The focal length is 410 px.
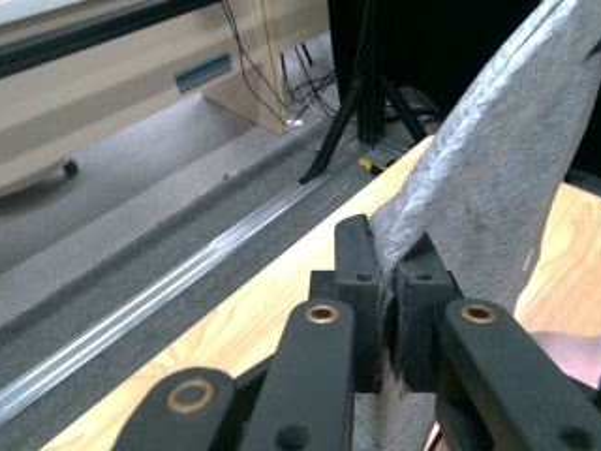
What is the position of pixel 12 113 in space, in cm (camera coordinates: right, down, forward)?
(-70.6, -27.5, 105.2)

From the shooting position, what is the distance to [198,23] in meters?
1.253

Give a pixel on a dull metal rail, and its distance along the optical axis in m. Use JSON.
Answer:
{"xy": [168, 290], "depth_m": 1.201}

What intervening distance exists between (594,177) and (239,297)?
1.349m

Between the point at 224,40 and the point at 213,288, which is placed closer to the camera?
the point at 213,288

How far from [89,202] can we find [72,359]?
640 mm

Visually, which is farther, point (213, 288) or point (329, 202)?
point (329, 202)

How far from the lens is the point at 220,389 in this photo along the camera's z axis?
0.188 ft

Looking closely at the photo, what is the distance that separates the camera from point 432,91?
1549 mm

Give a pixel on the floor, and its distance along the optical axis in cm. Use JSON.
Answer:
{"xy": [153, 245], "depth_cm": 133.5}

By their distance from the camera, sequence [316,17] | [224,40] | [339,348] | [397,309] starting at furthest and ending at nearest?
1. [316,17]
2. [224,40]
3. [397,309]
4. [339,348]

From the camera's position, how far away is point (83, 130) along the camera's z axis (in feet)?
3.882

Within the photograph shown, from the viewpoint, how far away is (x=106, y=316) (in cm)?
116.7

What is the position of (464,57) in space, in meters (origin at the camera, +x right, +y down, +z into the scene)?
(0.571, -0.584, 1.363)

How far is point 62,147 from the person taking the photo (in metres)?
1.171

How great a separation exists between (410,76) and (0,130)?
1333 mm

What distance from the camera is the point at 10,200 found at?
1.584 m

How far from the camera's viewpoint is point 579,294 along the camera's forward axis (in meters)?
0.400

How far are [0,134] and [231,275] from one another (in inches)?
26.62
